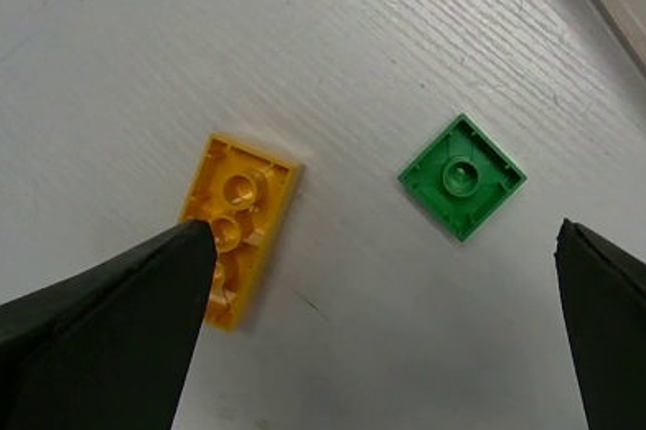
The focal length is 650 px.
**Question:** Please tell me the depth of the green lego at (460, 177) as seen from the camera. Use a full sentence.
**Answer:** Along the camera's viewing axis, the green lego at (460, 177) is 22.6 centimeters out.

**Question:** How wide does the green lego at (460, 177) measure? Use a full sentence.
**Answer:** The span of the green lego at (460, 177) from edge to edge is 3.2 centimeters.

